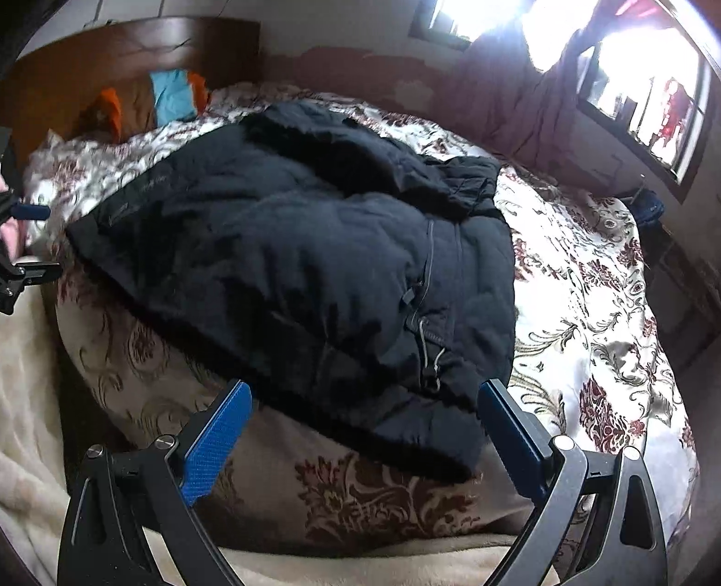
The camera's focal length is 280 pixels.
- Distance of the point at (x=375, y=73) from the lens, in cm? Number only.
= 113.5
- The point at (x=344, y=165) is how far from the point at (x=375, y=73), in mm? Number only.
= 1201
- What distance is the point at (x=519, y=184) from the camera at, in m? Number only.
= 0.588
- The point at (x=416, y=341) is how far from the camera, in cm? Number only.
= 20.1
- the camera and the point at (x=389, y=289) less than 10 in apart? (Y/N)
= Y
